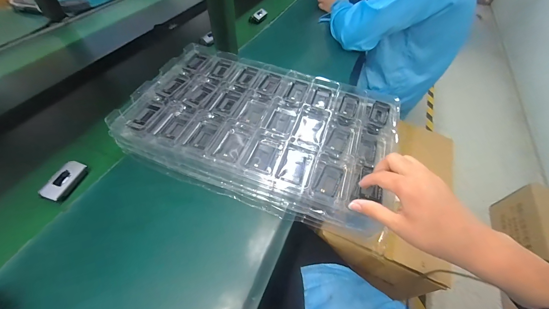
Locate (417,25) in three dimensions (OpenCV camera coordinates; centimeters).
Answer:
(45.2, -40.8, 74.6)

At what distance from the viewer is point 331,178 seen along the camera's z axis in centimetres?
41.5

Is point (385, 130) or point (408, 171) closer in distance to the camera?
point (408, 171)

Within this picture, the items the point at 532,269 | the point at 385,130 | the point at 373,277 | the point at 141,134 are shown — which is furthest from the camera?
the point at 373,277

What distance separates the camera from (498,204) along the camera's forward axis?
1.103 meters

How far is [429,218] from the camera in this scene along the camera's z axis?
0.851 ft

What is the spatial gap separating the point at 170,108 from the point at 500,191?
1.709m

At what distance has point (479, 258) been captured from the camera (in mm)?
244

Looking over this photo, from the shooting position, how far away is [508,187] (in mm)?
1299

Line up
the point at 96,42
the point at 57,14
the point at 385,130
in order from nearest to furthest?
the point at 385,130, the point at 57,14, the point at 96,42

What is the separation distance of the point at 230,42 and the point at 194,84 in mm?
158

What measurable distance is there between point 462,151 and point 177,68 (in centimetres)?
171.4

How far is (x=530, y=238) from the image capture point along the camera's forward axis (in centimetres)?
96.9

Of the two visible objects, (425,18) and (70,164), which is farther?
(425,18)

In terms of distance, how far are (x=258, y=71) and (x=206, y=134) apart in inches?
7.84

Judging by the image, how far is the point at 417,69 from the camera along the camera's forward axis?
0.844m

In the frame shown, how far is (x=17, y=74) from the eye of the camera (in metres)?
0.813

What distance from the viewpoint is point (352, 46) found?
2.416ft

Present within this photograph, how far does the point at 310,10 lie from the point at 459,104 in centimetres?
132.6

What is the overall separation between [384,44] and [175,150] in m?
0.777

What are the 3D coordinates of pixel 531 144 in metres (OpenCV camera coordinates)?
(1.486, -0.057, 1.361)

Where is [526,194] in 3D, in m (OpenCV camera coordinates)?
(1.074, 0.169, 1.002)

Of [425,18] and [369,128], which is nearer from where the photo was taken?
[369,128]
